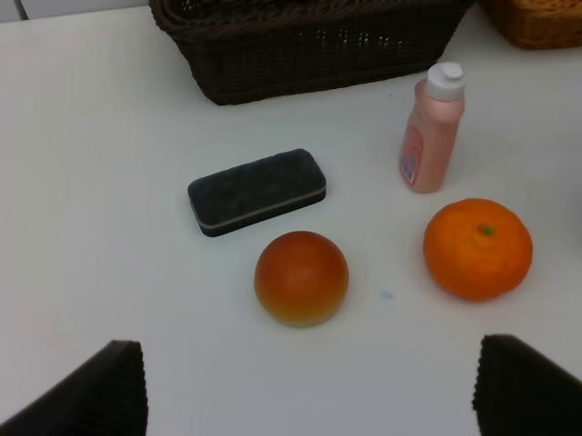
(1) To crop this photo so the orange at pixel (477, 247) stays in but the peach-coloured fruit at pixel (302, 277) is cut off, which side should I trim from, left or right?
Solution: left
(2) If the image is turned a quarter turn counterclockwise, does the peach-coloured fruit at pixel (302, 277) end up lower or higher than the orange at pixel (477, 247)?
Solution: lower
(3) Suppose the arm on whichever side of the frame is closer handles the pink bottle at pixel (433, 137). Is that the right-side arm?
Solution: yes
